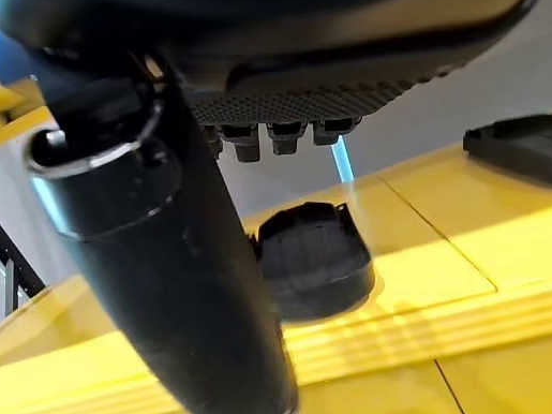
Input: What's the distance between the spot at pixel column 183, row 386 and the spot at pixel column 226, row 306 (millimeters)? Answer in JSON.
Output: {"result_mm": 22}
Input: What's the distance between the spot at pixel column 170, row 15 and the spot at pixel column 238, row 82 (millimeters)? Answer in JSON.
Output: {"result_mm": 17}
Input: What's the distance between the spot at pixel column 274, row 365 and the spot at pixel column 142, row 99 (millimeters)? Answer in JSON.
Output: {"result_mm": 60}
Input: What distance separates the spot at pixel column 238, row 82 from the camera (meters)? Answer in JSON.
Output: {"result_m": 0.063}
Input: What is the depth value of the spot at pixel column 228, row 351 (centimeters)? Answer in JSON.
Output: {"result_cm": 6.4}
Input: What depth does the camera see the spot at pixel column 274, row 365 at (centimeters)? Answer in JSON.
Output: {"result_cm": 7.1}
